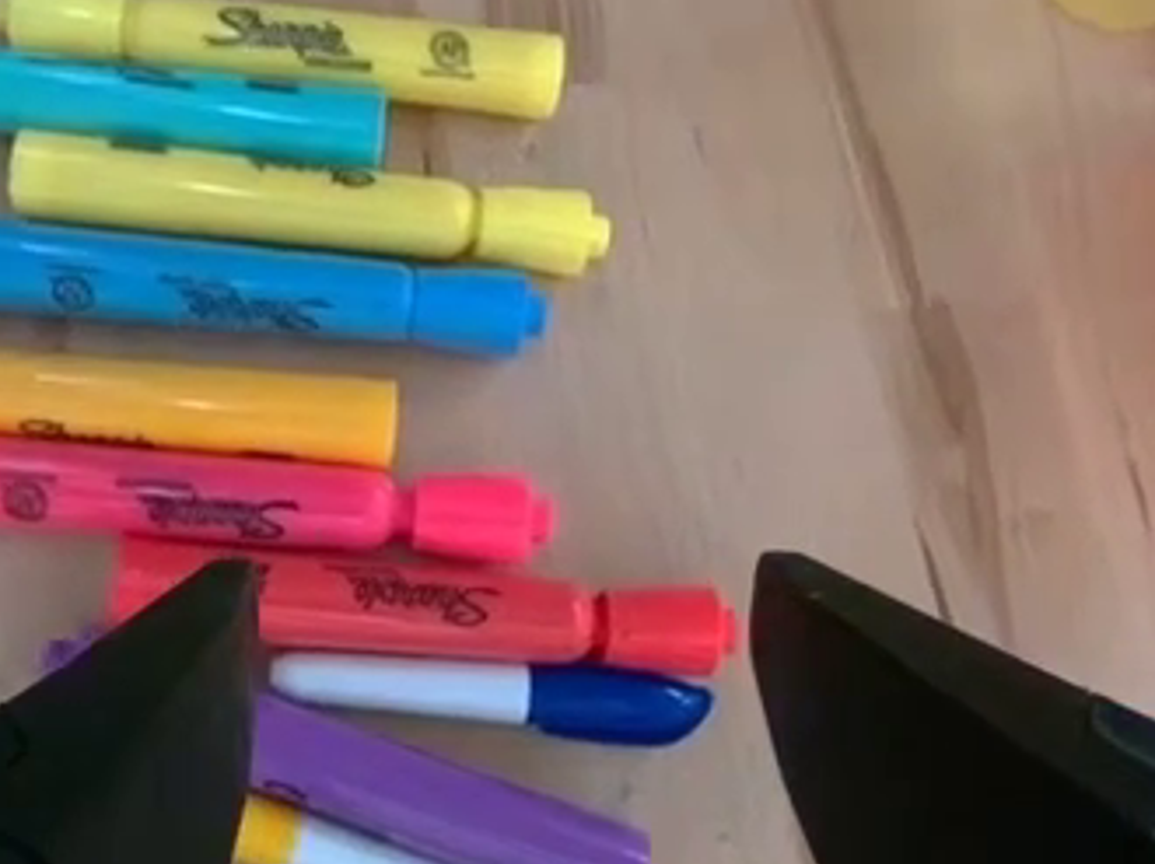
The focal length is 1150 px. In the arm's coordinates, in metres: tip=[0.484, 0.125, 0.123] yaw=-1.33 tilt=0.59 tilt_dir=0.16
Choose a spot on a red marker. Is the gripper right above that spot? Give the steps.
Red marker: at (428, 606)
Spot straight below the gripper: (448, 656)
Gap right in the image ≈ -0.004 m
Gap up in the image ≈ 0.009 m
Image right, in the arm's axes = (cos(yaw), sin(yaw)) = (cos(-1.33), sin(-1.33)) = (0.238, -0.971)
Image up, in the arm's axes = (-sin(yaw), cos(yaw)) = (0.971, 0.238)
Move = gap right × image right + gap up × image up = -0.004 × (0.238, -0.971) + 0.009 × (0.971, 0.238) = (0.008, 0.006) m
Target = tip + move = (0.484, 0.125) + (0.008, 0.006) = (0.492, 0.131) m
Distance to move = √(0.008² + 0.006²) = 0.010 m
Lined up (within 0.02 m)? 0.010 < 0.02, so yes
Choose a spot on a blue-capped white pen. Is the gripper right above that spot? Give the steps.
Blue-capped white pen: at (498, 701)
Spot straight below the gripper: (448, 656)
Gap right in the image ≈ 0.010 m
Gap up in the image ≈ -0.009 m
Image right, in the arm's axes = (cos(yaw), sin(yaw)) = (cos(-1.33), sin(-1.33)) = (0.238, -0.971)
Image up, in the arm's axes = (-sin(yaw), cos(yaw)) = (0.971, 0.238)
Move = gap right × image right + gap up × image up = 0.010 × (0.238, -0.971) + (-0.009) × (0.971, 0.238) = (-0.006, -0.012) m
Target = tip + move = (0.484, 0.125) + (-0.006, -0.012) = (0.478, 0.113) m
Distance to move = √((-0.006)² + (-0.012)²) = 0.013 m
Lined up (within 0.02 m)? 0.013 < 0.02, so yes
